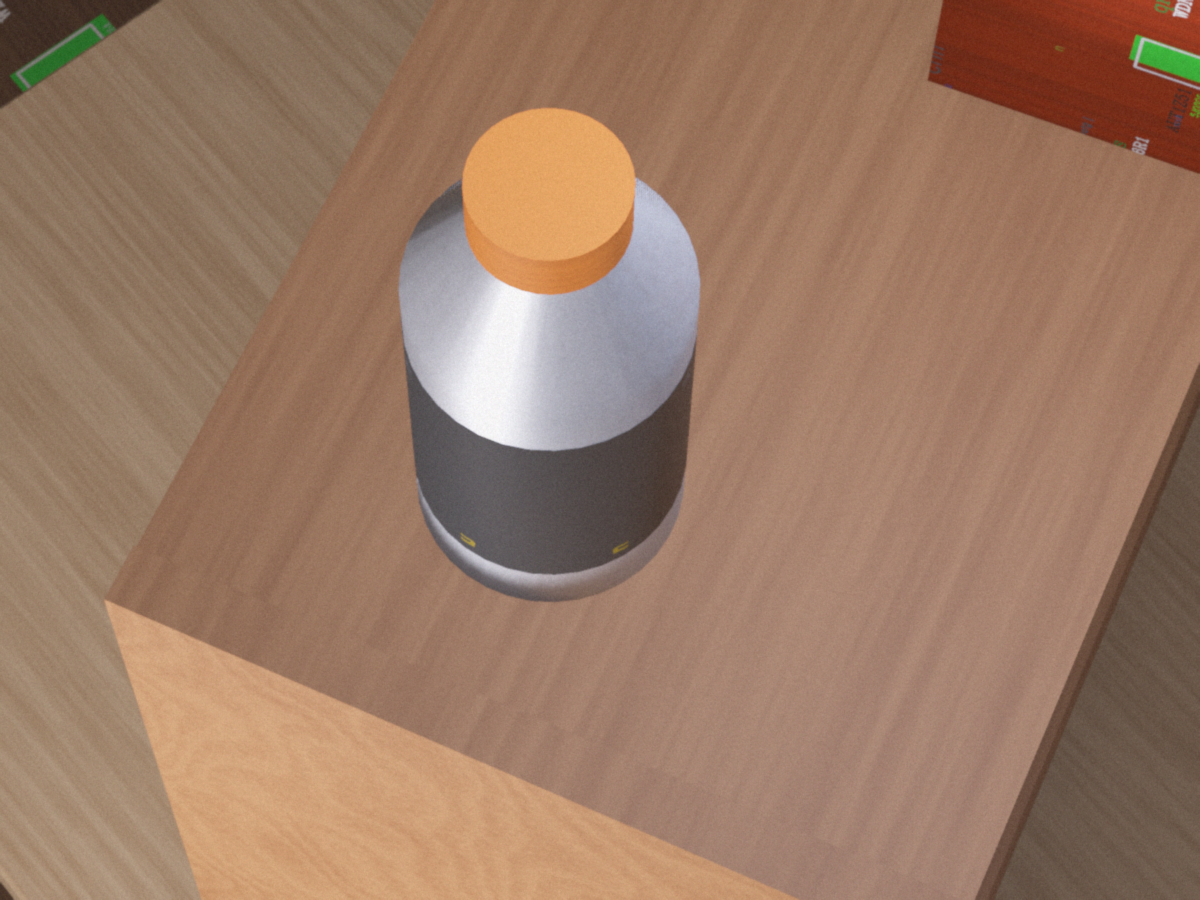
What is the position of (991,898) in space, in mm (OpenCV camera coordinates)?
(145, 166, 1275)

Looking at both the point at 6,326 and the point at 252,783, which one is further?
the point at 6,326

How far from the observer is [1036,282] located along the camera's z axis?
2.401 ft

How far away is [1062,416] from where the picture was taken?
719 mm

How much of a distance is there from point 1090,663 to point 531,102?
0.620m

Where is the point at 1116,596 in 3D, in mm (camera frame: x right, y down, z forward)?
(198, 56, 1324)

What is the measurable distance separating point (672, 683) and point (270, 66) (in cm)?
78.1

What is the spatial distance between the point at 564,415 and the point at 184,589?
117 millimetres

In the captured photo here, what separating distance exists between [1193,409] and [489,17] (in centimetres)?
65.8

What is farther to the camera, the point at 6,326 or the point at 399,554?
the point at 6,326

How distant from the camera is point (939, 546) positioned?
70.7 centimetres

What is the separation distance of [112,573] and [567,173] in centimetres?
76.9

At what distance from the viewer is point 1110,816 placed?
4.271 ft

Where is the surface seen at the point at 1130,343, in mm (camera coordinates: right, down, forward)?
(112, -22, 726)

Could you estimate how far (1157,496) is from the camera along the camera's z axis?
1.342 metres

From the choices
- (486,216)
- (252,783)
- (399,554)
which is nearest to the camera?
(486,216)

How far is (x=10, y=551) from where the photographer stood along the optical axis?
134.1 cm

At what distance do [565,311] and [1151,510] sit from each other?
766mm

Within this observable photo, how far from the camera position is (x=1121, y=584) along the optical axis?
1.327 metres

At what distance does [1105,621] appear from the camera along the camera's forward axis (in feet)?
4.331

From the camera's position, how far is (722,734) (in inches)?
27.15

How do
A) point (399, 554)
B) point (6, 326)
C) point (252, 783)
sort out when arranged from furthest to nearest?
point (6, 326) → point (252, 783) → point (399, 554)
